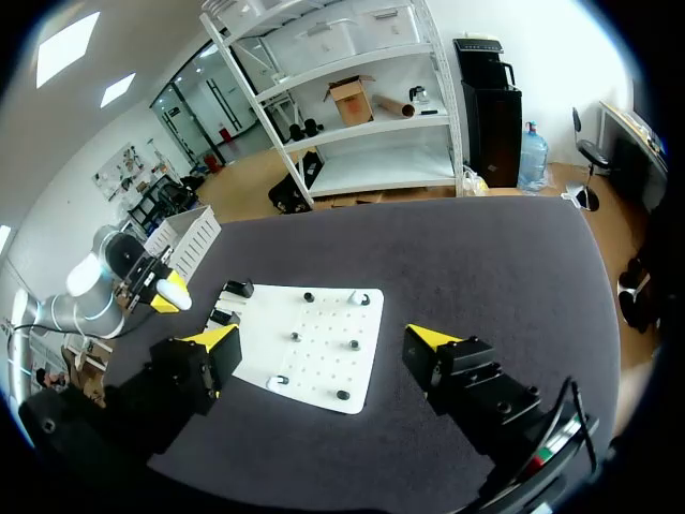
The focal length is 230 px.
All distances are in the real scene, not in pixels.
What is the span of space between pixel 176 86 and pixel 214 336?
4.849 meters

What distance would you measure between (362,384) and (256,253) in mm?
328

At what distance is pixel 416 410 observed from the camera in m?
0.189

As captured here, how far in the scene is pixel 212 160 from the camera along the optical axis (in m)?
3.580

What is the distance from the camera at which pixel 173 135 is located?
305.3cm

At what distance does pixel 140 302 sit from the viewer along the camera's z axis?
255 millimetres

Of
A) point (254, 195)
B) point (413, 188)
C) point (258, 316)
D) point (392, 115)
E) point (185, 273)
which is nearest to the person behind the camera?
point (258, 316)

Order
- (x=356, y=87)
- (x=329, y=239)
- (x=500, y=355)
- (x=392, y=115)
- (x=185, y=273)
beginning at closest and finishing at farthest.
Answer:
(x=500, y=355), (x=329, y=239), (x=185, y=273), (x=356, y=87), (x=392, y=115)

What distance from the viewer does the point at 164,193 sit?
199.0 cm

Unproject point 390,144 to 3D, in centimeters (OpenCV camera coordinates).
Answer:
(40.2, -90.7, 165.0)

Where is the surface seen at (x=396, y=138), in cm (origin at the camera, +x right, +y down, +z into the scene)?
(43.9, -93.4, 160.1)

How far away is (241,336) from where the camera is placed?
31.3cm

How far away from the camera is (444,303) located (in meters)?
0.256

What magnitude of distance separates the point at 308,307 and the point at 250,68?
355.4 centimetres

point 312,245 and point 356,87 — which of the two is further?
point 356,87

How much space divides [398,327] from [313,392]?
0.127 meters

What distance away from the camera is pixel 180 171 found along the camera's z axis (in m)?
3.477

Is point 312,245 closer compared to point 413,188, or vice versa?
point 312,245

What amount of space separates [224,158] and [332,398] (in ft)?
15.597

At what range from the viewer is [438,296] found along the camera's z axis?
0.264 m

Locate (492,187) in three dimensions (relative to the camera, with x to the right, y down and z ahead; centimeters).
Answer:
(106.1, -47.5, 128.3)

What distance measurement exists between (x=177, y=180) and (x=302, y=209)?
3.382 metres

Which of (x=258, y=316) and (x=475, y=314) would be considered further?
(x=258, y=316)
